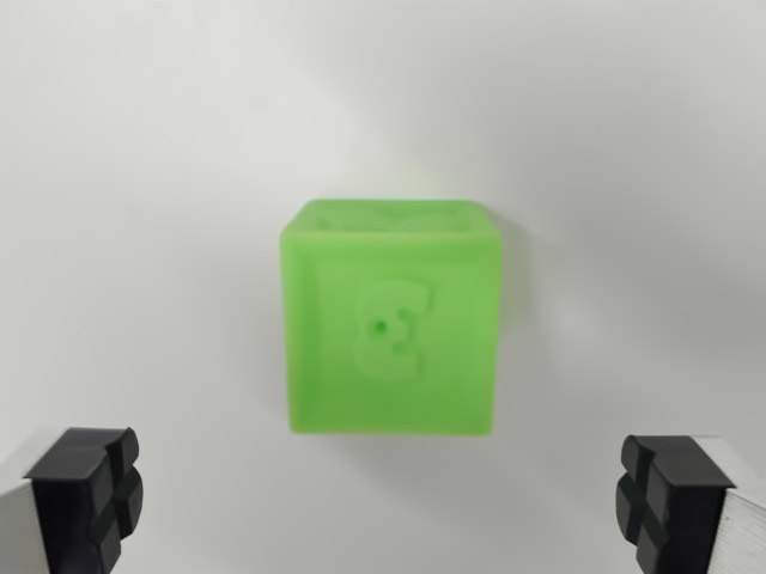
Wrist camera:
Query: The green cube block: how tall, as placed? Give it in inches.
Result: 2.0 inches.
